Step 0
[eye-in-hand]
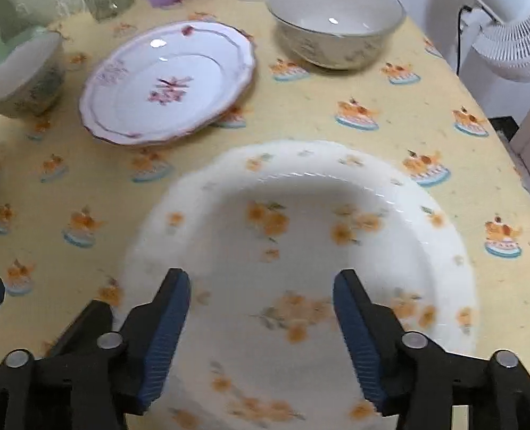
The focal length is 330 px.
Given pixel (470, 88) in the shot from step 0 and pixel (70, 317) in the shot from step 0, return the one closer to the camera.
Pixel (70, 317) in the shot from step 0
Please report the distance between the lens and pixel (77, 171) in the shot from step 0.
27.6 cm
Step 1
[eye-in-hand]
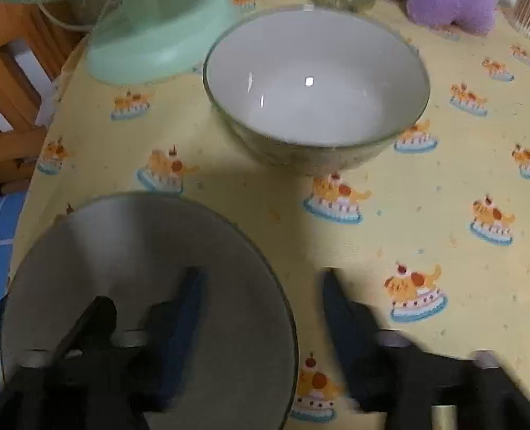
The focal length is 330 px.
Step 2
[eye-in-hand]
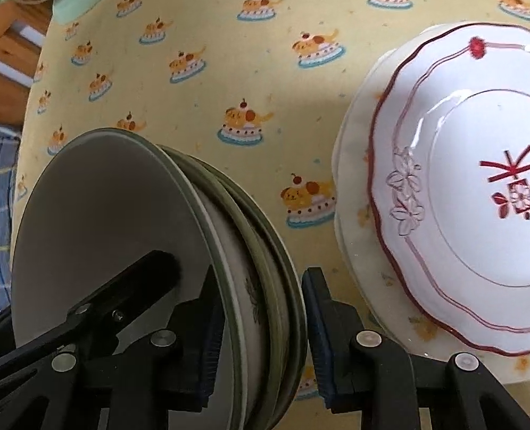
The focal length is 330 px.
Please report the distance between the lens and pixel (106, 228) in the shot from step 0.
24.6 cm
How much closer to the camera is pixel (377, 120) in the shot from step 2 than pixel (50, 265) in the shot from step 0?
8.8 cm
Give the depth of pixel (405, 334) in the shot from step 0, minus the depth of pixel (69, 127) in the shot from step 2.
-22.7 cm
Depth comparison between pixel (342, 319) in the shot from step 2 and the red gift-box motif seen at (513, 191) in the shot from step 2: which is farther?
The red gift-box motif seen at (513, 191) in the shot from step 2
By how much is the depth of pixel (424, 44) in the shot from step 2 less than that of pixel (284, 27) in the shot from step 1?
4.9 cm
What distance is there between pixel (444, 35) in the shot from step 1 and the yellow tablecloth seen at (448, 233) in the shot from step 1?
23.7 cm
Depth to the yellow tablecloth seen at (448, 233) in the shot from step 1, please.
18.7 cm
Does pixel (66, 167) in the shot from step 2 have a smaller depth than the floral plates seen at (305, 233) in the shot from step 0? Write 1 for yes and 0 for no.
1
